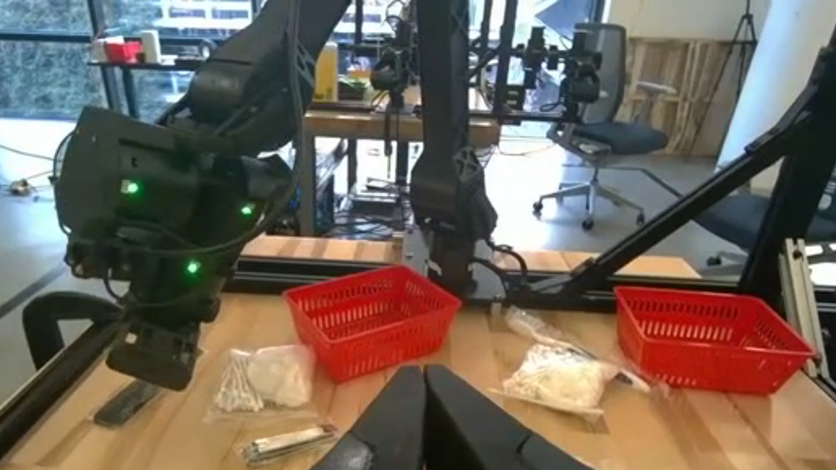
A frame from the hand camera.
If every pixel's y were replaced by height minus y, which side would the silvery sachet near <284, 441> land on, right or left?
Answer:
left
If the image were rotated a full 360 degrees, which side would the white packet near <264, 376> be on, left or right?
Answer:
left
